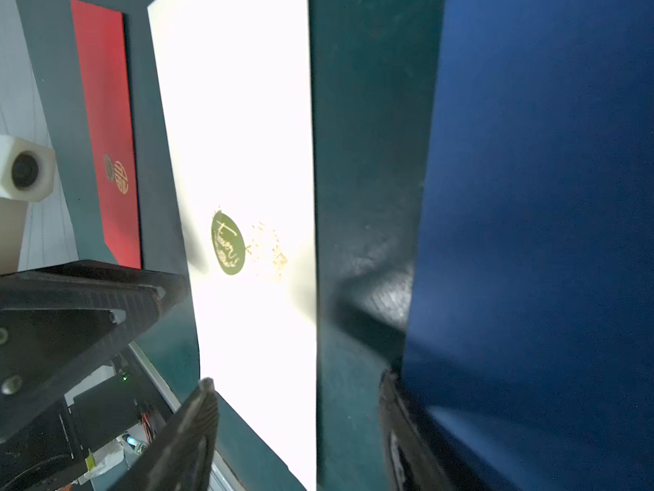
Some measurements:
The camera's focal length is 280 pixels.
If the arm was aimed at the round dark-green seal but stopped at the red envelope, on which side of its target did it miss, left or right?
Left
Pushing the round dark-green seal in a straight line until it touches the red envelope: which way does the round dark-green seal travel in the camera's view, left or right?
Left
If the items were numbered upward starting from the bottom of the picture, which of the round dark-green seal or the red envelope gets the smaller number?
The round dark-green seal
